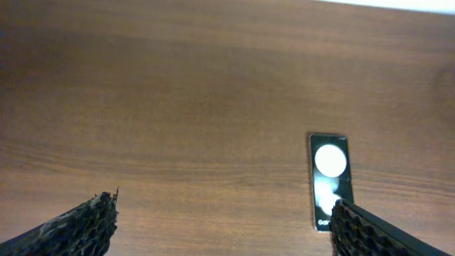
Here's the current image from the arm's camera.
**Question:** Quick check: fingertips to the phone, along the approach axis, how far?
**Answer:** The phone is 26.5 centimeters ahead.

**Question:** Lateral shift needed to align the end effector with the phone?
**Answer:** That's 18.3 centimeters right.

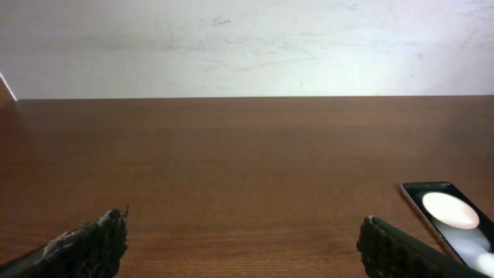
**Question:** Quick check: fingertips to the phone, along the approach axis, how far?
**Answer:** The phone is 14.1 centimeters ahead.

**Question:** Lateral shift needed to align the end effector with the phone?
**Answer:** That's 24.6 centimeters right.

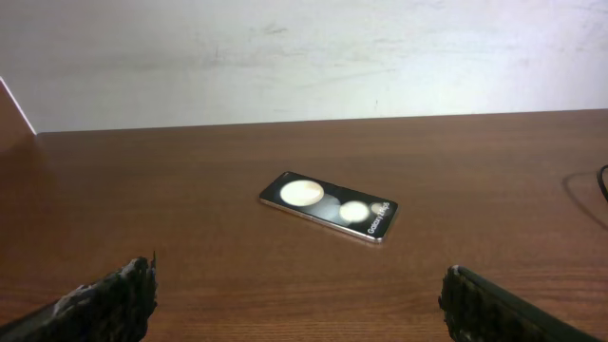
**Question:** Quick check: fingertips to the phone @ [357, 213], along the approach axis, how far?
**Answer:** The phone @ [357, 213] is 23.5 centimeters ahead.

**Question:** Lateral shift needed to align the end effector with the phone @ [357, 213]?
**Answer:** That's 6.3 centimeters right.

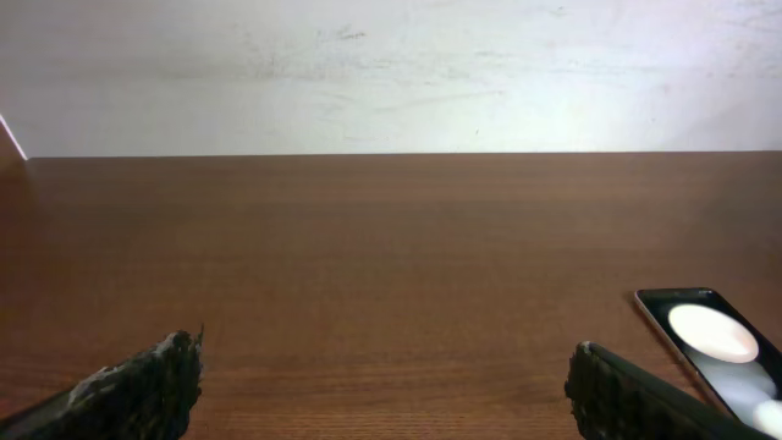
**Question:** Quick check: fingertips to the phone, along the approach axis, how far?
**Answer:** The phone is 14.2 centimeters ahead.

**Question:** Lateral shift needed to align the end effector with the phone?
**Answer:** That's 24.7 centimeters right.

